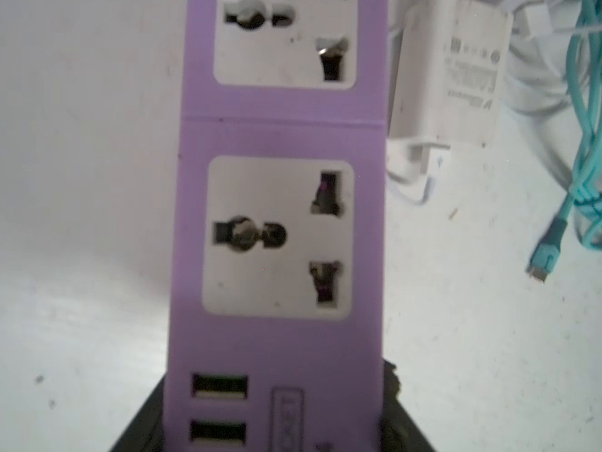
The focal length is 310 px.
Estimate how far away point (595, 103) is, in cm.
17.7
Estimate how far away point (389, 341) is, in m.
0.169
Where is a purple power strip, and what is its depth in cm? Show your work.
Pixel: (281, 129)
Edge pixels: (175, 201), (384, 205)
Size in the image = √((384 − 175)² + (205 − 201)²) = 209 px
Physical size ≈ 4.3 cm
Distance from the camera = focal length × physical size ÷ size in the image = 310 × 4.3 ÷ 209 = 6.4 cm
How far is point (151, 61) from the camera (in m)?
0.129
